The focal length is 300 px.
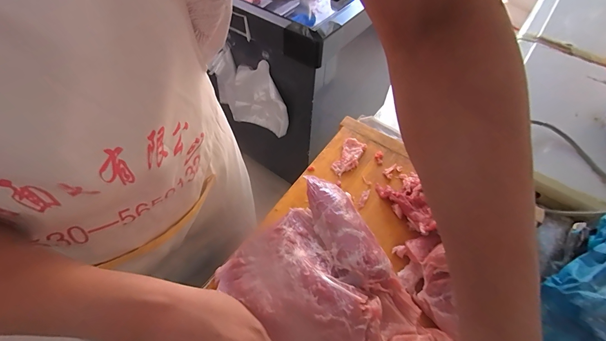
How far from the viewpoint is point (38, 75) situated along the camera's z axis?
0.154 m

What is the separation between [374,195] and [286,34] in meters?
0.555

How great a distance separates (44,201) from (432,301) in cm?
41.8

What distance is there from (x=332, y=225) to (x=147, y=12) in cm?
29.7

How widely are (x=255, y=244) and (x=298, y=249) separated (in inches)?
2.49

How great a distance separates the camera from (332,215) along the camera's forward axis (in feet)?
1.318

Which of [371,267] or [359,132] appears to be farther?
[359,132]

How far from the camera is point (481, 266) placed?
19.5 cm

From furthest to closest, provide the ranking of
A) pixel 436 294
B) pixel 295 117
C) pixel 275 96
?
pixel 295 117
pixel 275 96
pixel 436 294

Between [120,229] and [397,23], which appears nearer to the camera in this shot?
[397,23]

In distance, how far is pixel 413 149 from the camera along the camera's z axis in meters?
0.245

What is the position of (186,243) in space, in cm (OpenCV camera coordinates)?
(-19.1, 11.9, 49.9)

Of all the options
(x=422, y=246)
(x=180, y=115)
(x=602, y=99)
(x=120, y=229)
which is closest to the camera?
(x=180, y=115)

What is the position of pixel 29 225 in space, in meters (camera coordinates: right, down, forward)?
(-0.232, 0.046, 0.258)

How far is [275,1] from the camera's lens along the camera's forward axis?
98.9 cm

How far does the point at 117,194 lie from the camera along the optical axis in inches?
10.60

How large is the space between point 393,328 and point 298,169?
963 millimetres

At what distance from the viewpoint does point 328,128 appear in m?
1.446

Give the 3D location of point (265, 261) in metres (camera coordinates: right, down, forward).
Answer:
(-0.047, 0.114, 0.383)

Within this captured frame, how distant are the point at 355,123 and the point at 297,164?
0.694 m

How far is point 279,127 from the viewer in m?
1.104

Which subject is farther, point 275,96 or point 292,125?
point 292,125

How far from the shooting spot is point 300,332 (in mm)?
318
